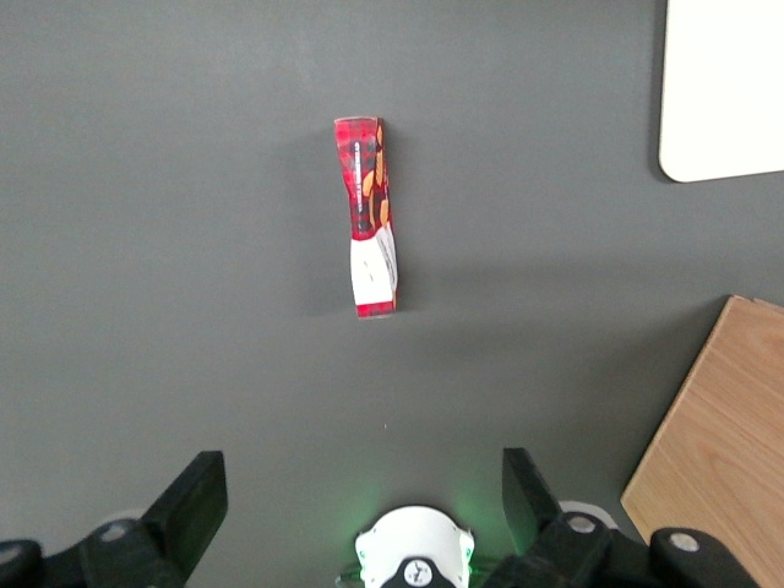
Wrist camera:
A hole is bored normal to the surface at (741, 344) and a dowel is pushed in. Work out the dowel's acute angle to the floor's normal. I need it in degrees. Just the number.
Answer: 88
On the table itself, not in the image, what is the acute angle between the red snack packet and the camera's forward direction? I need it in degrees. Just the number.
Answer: 5
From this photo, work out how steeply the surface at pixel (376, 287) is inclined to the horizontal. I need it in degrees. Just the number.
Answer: 2
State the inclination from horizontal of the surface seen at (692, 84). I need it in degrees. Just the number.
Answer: 1
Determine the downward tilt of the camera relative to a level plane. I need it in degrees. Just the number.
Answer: 72
